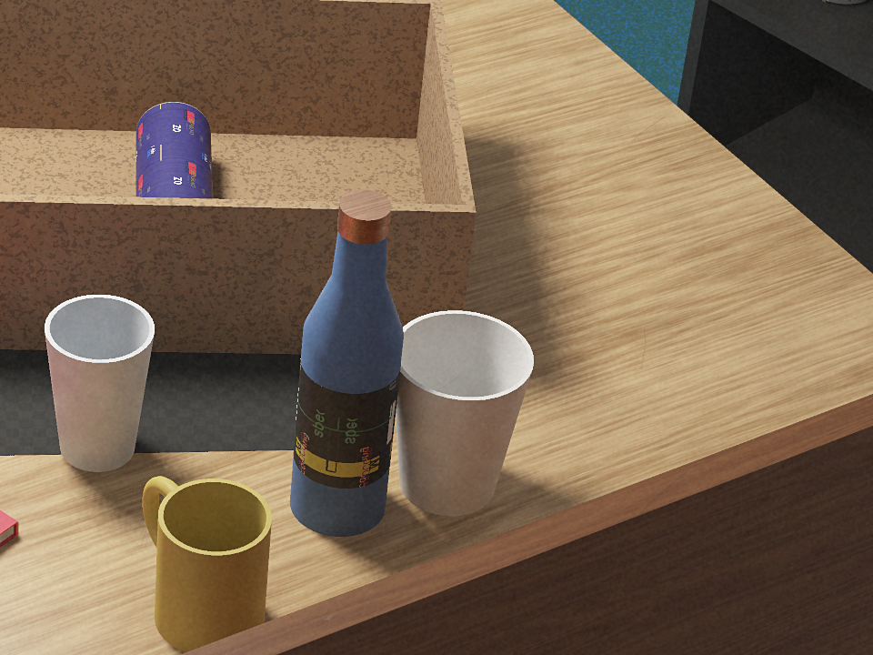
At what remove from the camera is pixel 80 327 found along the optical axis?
1702mm

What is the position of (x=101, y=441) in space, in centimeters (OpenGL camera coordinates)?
(-20.7, -7.1, -169.4)

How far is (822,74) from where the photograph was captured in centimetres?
327.3

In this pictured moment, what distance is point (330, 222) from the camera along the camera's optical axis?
5.763 ft

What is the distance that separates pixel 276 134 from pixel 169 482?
47.4 cm

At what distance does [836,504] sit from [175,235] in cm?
52.0

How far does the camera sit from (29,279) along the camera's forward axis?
1.76 m

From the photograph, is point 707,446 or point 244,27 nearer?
point 707,446

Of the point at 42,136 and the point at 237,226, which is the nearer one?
the point at 237,226

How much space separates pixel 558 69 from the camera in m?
2.13

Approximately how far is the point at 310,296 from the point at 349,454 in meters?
0.18

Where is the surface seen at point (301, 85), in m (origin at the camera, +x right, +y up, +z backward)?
(-0.098, 0.176, -1.991)

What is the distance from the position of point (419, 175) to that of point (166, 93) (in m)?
0.19

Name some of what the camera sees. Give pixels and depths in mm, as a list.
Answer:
- cup (98,377): 1654 mm
- bottle (348,380): 1610 mm

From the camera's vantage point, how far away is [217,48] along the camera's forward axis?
196.5cm

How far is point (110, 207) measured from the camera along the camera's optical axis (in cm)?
173.5

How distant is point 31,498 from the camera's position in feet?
5.54

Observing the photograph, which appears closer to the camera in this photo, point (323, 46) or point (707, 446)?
point (707, 446)
